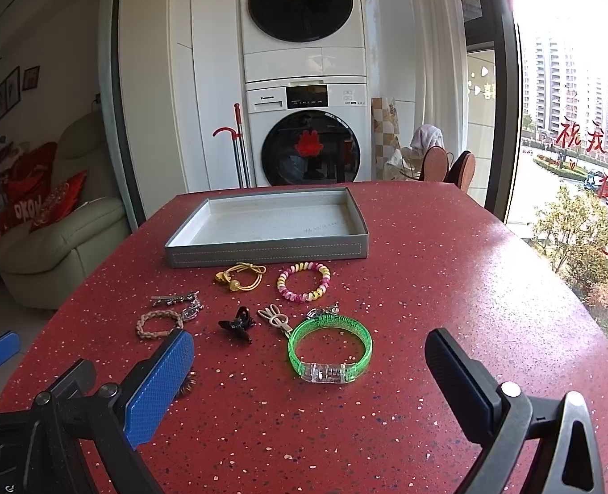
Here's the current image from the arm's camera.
Relative to the camera, the surface at <288, 444> sits at a depth of 161 mm.
From the lens, the surface at <478, 244> is about 383 mm away.
The camera depth at the surface at <301, 80> is 1150 mm.
Between the surface at <171, 130> and the surface at <398, 435>, the one lying at greater depth is the surface at <171, 130>.
Judging by eye, the surface at <249, 59> is 1093 mm from the camera.
